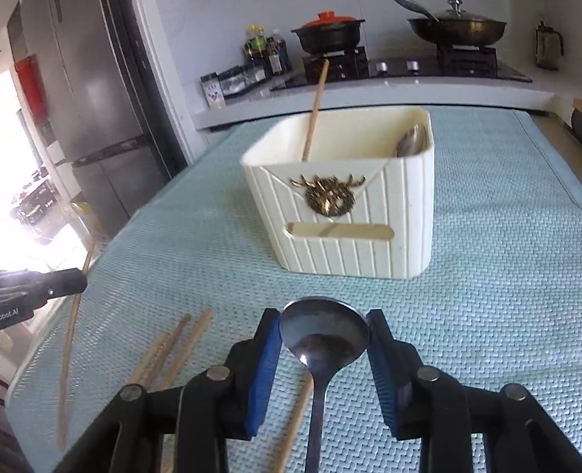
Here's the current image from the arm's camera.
Question: Which is at a greater distance from the camera, the point at (x=185, y=197) or the point at (x=213, y=128)? Answer in a sentence.
Answer: Between the point at (x=213, y=128) and the point at (x=185, y=197), the one that lies farther from the camera is the point at (x=213, y=128).

Question: How far back from the lens is the point at (x=346, y=217)? Answer in centimetres. Tell me briefly.
Answer: The point at (x=346, y=217) sits 23.4 cm from the camera.

Question: the depth at the point at (x=122, y=207)? Answer in centimetres. Answer in a sentence.
Answer: Along the camera's viewing axis, the point at (x=122, y=207) is 129.4 cm out.

Question: Checking: how far is the point at (x=213, y=128) from the point at (x=508, y=254)? Answer in centimetres. Answer in a sentence.
Answer: The segment joining the point at (x=213, y=128) and the point at (x=508, y=254) has a length of 88.5 cm.

Question: How far off is the point at (x=401, y=48) from whoever took this picture? Answer in centimetres. Answer in a sentence.
Answer: In this image, the depth of the point at (x=401, y=48) is roughly 97.4 cm.

